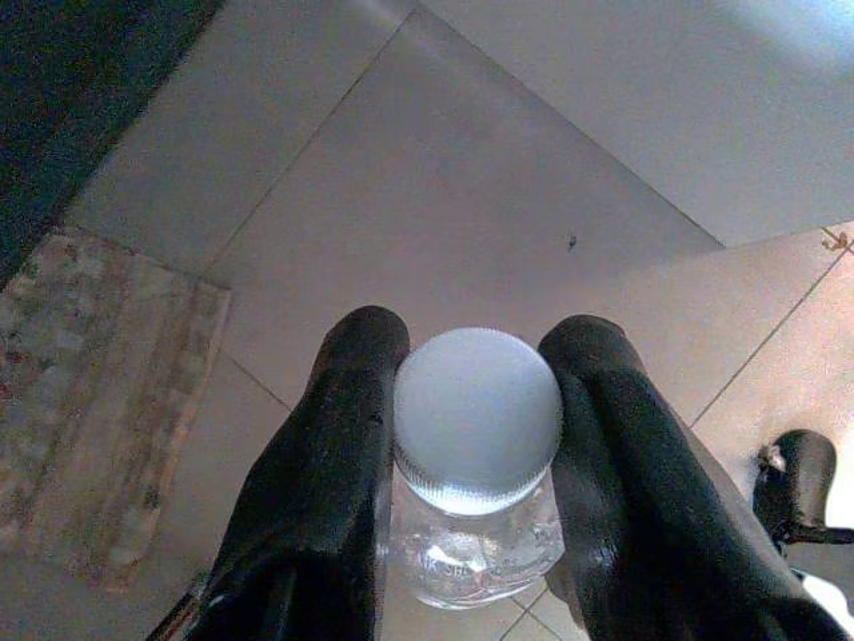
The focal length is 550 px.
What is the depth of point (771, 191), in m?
0.511
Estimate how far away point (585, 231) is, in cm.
66.8
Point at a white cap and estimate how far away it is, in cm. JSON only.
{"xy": [478, 407], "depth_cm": 8.3}
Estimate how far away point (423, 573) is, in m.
0.129
